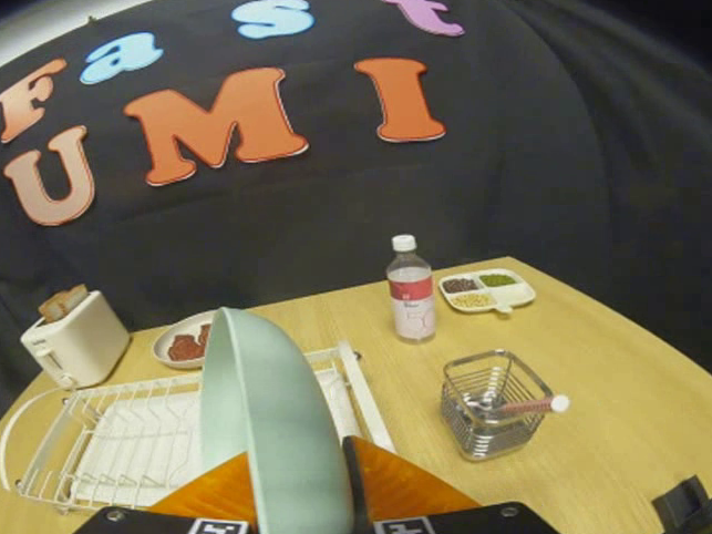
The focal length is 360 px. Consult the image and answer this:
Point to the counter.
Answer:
(648, 424)

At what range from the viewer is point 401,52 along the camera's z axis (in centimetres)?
64.1

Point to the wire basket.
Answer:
(493, 403)

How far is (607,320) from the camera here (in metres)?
0.480

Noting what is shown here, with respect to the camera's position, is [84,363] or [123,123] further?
[123,123]

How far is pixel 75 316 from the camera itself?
0.477 metres

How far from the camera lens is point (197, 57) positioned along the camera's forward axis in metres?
0.590

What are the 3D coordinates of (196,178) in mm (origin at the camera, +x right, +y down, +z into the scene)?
(-322, -222, 688)

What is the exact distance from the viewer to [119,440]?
0.341m

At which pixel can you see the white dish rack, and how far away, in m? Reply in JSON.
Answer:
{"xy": [116, 442], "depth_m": 0.336}

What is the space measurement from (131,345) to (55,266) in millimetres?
377

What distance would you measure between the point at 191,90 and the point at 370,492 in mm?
807

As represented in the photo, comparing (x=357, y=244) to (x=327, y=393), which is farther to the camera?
(x=357, y=244)

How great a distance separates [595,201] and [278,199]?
78.1 cm

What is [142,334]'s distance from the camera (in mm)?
668

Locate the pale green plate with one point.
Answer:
(271,424)

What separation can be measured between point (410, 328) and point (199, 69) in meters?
0.706

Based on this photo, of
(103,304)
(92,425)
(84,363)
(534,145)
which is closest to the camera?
(92,425)

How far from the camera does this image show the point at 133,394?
1.438ft

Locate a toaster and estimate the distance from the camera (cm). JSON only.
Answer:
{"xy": [74, 337], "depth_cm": 45.4}

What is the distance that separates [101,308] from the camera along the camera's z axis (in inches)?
22.50

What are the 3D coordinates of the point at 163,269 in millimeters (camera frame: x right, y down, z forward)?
(-436, -4, 745)
